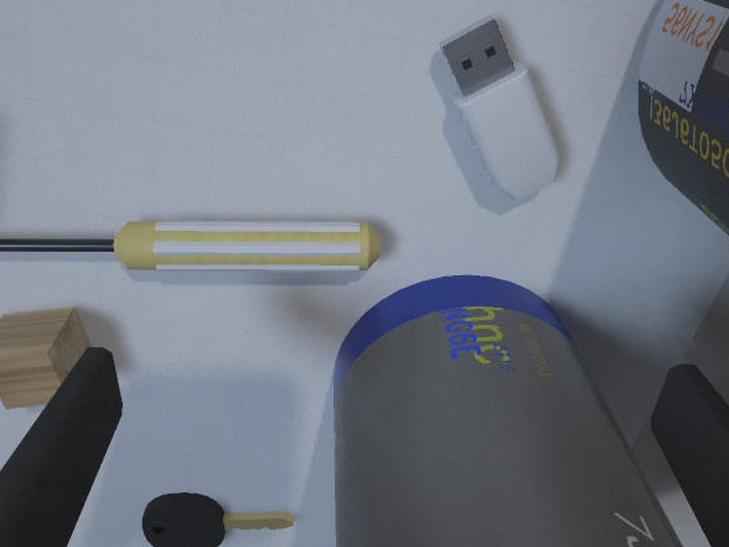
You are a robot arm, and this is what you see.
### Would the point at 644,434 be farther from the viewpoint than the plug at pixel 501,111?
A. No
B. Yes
B

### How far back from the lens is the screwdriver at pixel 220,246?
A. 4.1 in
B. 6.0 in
B

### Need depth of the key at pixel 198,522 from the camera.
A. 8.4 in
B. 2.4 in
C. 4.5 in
A

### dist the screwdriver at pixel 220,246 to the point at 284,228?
0.6 in.

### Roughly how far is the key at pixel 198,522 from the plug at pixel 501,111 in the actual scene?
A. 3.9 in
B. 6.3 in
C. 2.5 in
B

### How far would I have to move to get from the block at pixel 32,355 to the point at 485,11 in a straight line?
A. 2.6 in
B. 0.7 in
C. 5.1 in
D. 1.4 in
C

